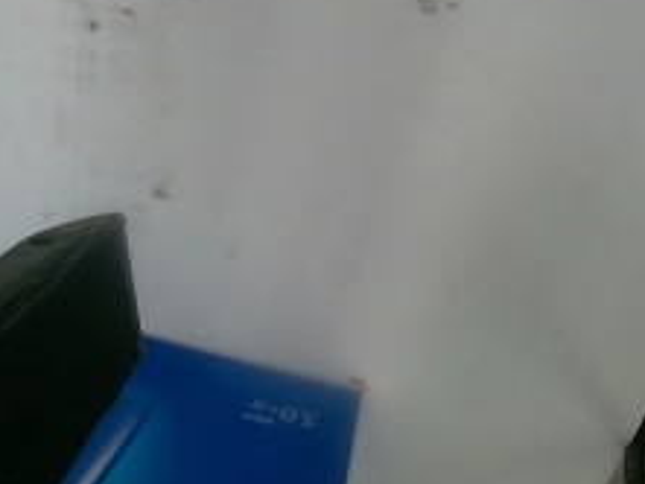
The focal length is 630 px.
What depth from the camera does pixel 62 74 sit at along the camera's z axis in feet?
0.904

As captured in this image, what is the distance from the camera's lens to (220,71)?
0.264 meters

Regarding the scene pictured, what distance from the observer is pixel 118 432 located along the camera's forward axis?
0.906 ft

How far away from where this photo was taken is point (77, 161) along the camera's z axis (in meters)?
0.293

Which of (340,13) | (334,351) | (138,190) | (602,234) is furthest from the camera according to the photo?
(334,351)

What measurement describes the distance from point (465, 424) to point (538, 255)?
103 millimetres

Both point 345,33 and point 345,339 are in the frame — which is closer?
point 345,33

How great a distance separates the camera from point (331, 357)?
1.049 feet

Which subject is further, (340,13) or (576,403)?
(576,403)

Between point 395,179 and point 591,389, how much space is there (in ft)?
0.479

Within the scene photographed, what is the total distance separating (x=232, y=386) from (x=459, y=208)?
0.138 metres

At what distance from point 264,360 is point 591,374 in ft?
0.532

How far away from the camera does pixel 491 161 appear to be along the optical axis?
0.262m

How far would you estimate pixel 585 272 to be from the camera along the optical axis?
0.913 ft

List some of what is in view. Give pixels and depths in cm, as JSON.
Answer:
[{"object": "blue box", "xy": [202, 476], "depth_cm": 26.5}]

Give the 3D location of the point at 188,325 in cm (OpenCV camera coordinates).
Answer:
(-6.6, 4.1, 32.4)

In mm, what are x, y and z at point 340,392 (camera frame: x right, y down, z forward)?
(10, 75, 323)

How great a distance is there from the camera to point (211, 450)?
27.7cm
